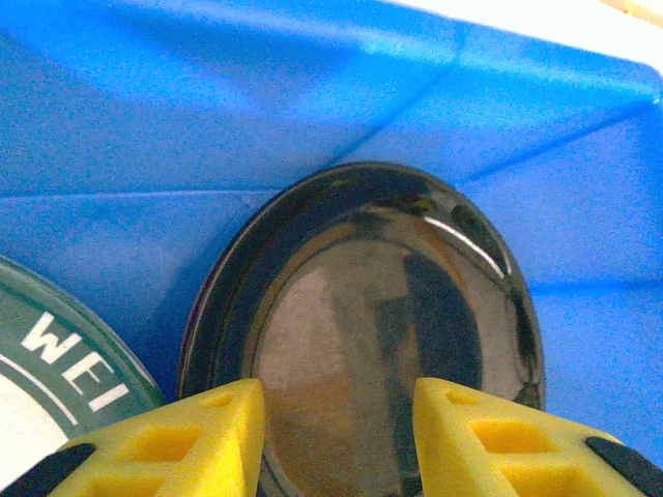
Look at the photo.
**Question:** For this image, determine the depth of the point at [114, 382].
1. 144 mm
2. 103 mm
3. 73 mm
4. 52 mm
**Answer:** 2. 103 mm

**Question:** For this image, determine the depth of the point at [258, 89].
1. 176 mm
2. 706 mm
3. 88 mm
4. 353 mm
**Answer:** 3. 88 mm

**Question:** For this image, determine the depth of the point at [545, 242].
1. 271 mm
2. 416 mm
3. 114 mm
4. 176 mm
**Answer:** 4. 176 mm

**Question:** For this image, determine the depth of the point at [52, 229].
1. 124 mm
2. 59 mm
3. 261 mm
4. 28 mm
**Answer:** 1. 124 mm

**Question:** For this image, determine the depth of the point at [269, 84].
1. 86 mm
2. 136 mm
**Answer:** 1. 86 mm

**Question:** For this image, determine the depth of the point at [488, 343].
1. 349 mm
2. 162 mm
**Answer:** 2. 162 mm

